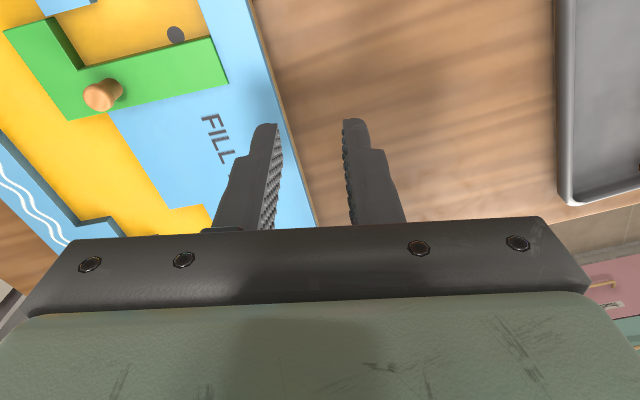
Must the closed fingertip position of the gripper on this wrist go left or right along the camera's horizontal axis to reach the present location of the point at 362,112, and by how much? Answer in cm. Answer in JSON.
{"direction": "right", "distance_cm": 3.4}

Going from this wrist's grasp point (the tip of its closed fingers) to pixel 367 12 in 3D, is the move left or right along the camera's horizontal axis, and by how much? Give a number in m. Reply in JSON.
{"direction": "right", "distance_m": 0.032}

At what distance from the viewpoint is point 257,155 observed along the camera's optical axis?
0.131 metres

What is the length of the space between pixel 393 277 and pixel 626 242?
1.869 m

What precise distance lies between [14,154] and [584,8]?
0.381 metres

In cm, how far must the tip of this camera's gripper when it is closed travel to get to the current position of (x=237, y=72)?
7.9

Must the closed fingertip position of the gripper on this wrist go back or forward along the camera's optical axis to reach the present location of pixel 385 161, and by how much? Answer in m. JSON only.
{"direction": "back", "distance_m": 0.038}

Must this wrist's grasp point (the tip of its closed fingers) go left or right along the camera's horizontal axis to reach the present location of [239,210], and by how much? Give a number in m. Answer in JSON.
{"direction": "left", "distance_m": 0.021}

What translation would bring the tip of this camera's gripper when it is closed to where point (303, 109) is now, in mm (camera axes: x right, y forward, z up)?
(-8, 78, 35)

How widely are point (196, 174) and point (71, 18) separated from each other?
113 mm

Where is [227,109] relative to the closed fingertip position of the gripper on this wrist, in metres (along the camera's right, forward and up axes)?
(-0.055, 0.057, 0.030)

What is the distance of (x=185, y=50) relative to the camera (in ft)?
0.637

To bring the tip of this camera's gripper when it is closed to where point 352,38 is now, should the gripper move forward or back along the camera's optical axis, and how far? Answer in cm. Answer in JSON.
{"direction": "forward", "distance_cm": 5.0}

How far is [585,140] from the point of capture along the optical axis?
250 millimetres

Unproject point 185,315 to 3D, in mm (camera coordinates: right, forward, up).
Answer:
(-24, 62, -21)

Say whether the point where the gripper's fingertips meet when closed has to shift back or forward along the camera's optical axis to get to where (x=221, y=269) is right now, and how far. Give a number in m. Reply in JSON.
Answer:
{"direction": "back", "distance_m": 0.091}

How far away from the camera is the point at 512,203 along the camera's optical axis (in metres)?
0.293

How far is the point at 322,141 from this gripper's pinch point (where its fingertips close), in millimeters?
95

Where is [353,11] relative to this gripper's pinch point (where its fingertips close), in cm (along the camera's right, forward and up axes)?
(2.4, 4.1, 8.4)

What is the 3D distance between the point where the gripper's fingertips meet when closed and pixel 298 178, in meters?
0.092
